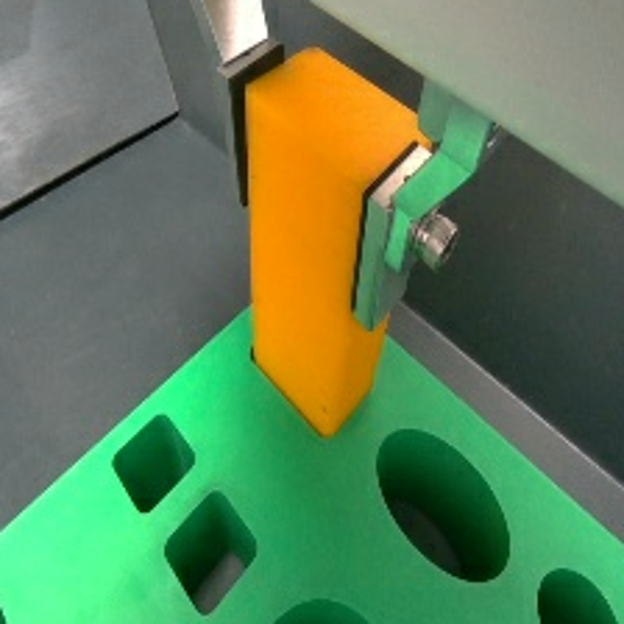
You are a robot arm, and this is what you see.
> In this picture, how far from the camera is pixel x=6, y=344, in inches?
Roughly 10.6 inches.
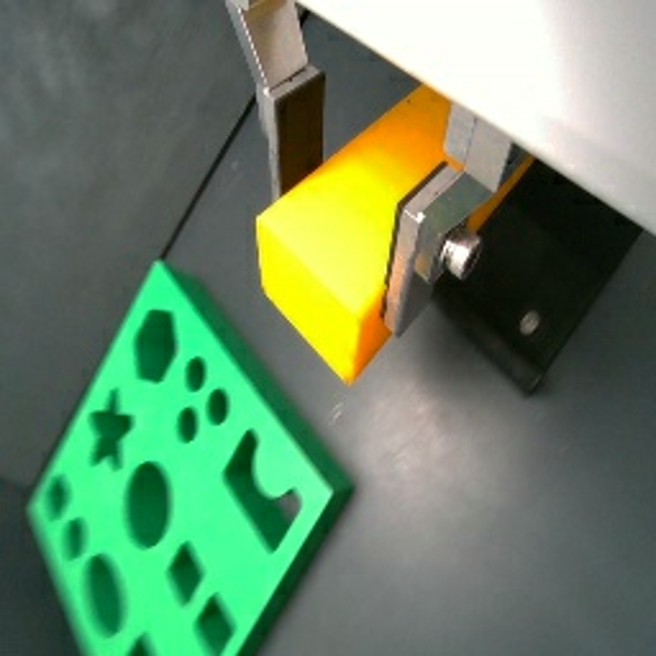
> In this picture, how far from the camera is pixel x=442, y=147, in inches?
Roughly 6.7 inches.
